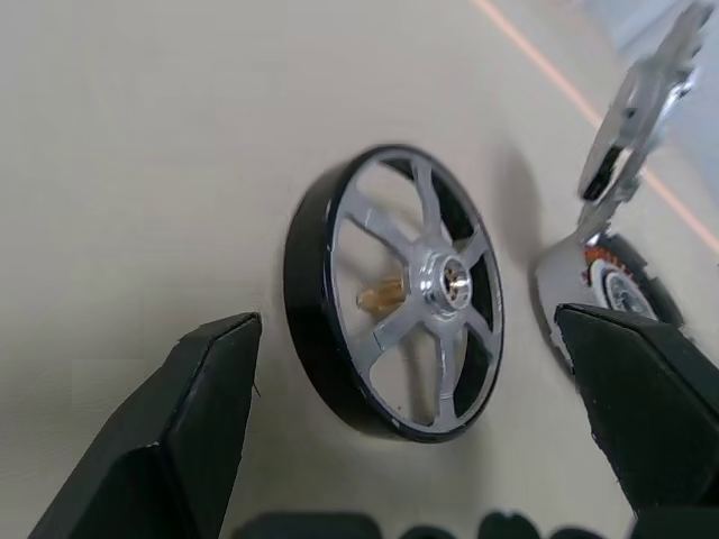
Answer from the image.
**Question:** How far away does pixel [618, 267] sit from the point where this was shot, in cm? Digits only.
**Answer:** 21.5

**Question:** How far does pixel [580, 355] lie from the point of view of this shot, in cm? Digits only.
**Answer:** 9.5

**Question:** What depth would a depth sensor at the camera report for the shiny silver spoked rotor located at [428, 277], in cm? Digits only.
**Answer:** 13.9

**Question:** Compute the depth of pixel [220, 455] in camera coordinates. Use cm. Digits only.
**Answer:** 7.4

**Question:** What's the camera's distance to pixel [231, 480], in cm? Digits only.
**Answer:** 7.9

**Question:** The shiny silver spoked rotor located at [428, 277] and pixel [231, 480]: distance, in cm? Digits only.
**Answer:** 8.3

